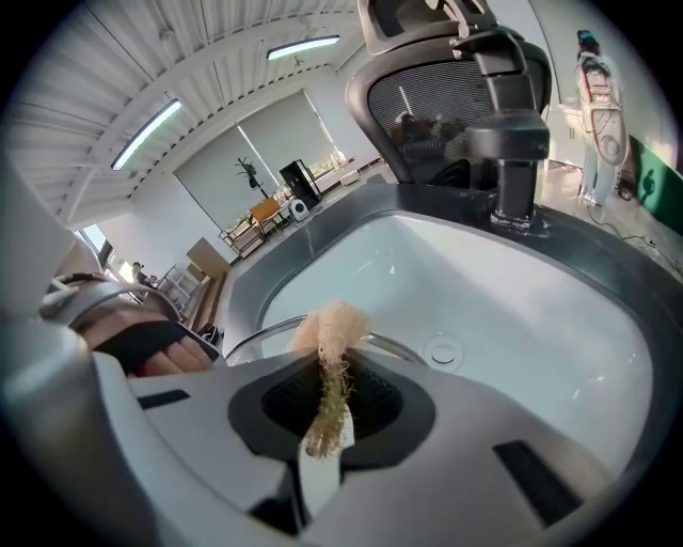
What's the camera depth reading for pixel (345, 290)? About 1 foot.
Check whether the distance from the camera to pixel (335, 334) is below 0.51 feet. Yep.
Distance of pixel (240, 214) from the lens? About 10 feet.
How far does the camera sit from pixel (352, 261)? About 1 foot.
does the camera sit more than 20 feet from pixel (234, 207) Nope.
Estimate the real-world distance between pixel (234, 207) and pixel (352, 261). About 13 feet.
